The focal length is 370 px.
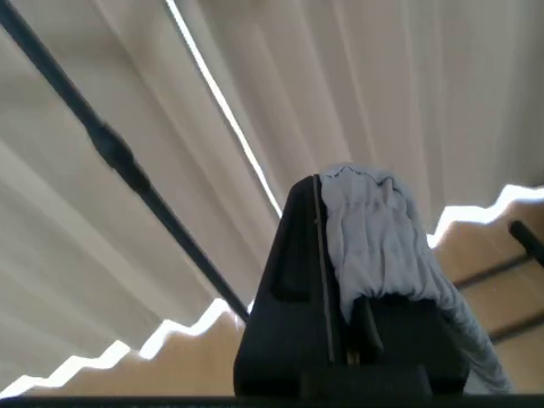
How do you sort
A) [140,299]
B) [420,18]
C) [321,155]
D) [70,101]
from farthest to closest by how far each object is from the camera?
1. [140,299]
2. [321,155]
3. [420,18]
4. [70,101]

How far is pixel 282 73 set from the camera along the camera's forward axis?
0.714 meters

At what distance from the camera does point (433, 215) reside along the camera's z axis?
102.6 centimetres

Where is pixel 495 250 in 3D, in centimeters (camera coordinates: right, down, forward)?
(63.9, 13.2, 100.7)

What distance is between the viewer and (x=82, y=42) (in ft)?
2.073

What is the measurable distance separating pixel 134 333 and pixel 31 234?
47.1 cm

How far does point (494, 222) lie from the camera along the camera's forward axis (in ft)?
3.492

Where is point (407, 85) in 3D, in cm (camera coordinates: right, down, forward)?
(27.9, -24.5, 74.2)

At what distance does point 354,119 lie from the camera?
794 millimetres

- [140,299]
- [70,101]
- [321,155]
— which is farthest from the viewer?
[140,299]

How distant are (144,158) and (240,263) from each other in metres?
0.422

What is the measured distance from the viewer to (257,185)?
859mm

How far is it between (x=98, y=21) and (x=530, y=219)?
116.1 centimetres

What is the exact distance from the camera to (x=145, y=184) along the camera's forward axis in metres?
0.479

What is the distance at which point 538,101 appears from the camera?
0.839 m

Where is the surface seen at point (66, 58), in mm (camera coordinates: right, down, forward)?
(-335, -239, 631)

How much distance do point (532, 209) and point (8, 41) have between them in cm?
128.6

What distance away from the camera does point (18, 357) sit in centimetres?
119.1

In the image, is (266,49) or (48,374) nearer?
(266,49)

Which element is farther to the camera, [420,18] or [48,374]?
[48,374]

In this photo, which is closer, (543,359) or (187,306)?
(543,359)

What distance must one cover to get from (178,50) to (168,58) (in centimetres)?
2.7

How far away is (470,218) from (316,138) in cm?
61.3
